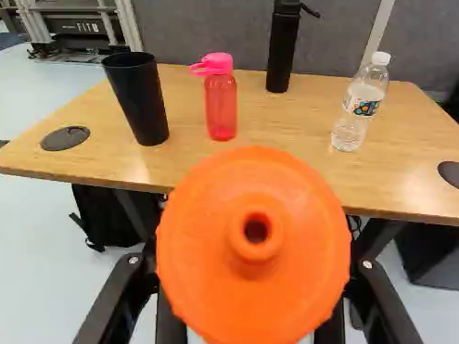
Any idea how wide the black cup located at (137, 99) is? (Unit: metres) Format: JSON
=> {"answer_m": 0.077}
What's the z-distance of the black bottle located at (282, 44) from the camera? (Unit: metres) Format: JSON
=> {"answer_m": 0.594}
